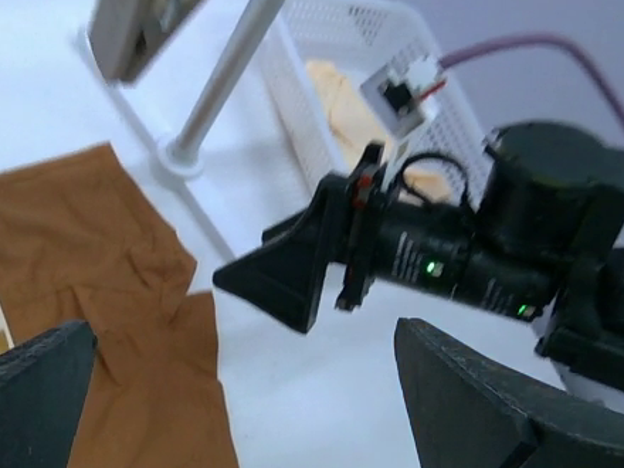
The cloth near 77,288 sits 19 inches from the camera.
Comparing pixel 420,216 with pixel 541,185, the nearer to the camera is pixel 541,185.
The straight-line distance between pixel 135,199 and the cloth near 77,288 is 5 inches.
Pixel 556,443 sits 3 inches from the camera.
